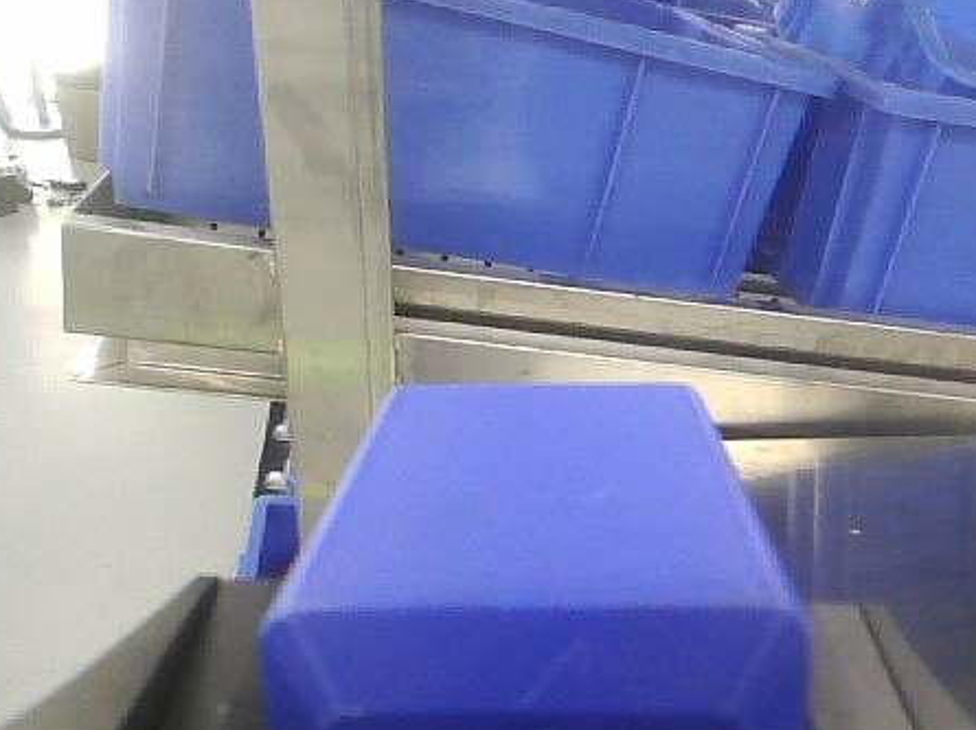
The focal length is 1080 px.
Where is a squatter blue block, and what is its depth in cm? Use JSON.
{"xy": [536, 628], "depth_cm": 7.8}
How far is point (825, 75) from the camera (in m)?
0.720
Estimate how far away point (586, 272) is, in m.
0.759
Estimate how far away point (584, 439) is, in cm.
11.7
